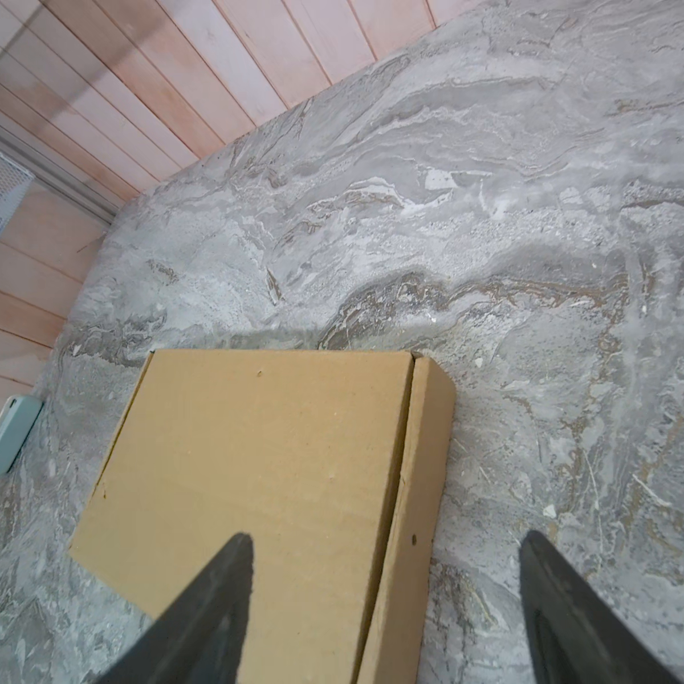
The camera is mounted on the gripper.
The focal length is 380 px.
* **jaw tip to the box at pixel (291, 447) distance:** 141 millimeters
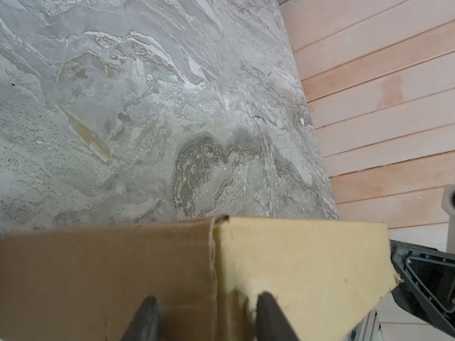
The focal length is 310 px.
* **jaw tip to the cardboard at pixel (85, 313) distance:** 62 millimeters
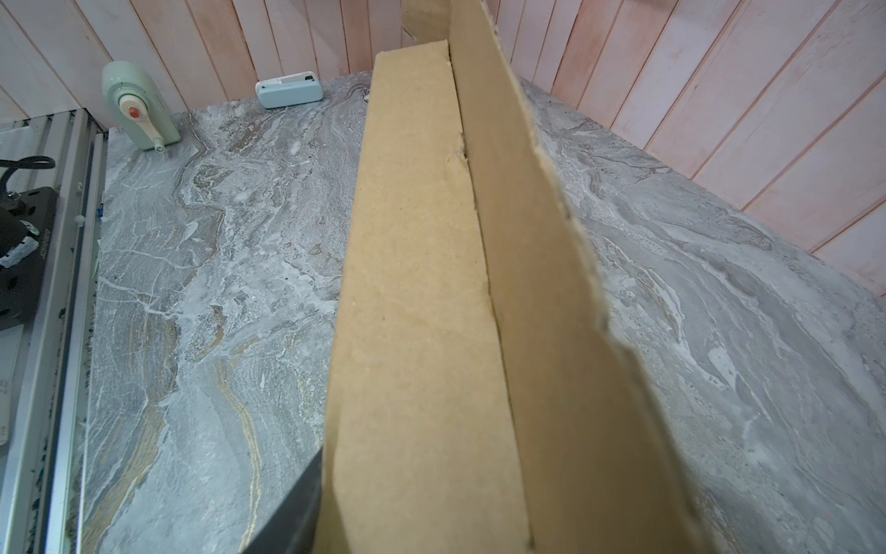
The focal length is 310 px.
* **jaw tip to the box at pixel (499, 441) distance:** 34 millimeters
